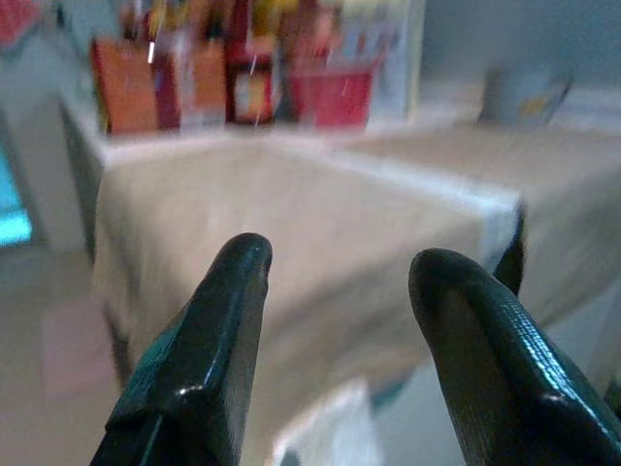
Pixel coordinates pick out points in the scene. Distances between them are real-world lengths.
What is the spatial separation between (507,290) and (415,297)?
2.7 centimetres

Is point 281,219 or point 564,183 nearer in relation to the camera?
point 281,219

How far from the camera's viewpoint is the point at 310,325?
0.19 meters

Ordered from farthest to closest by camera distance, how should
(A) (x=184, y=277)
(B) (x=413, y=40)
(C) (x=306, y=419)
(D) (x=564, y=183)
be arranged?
1. (B) (x=413, y=40)
2. (D) (x=564, y=183)
3. (C) (x=306, y=419)
4. (A) (x=184, y=277)

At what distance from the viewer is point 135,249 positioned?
0.855ft

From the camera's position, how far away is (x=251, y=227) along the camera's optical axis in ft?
0.78

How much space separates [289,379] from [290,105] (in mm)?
466

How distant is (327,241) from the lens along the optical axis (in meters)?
0.22

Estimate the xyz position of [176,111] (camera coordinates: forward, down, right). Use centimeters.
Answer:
(55.0, -16.8, -19.4)

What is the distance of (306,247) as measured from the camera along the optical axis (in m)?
0.21

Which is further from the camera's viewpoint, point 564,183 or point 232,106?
point 232,106

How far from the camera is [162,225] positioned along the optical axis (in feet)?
0.81

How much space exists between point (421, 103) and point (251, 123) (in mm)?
362

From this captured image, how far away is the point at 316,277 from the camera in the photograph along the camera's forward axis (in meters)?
0.19

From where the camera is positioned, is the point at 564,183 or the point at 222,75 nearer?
the point at 564,183

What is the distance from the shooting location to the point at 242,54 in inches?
21.19

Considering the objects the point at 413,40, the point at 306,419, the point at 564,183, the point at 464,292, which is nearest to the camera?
the point at 464,292

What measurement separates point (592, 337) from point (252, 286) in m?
0.65

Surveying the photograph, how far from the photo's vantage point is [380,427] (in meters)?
0.31

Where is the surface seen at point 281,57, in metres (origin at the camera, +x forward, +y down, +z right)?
(0.588, -0.260, -0.049)

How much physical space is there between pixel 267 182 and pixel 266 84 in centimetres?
27.9

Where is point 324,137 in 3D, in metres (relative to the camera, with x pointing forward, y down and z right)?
(0.503, -0.120, 0.013)

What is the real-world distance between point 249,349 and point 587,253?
43.0 cm
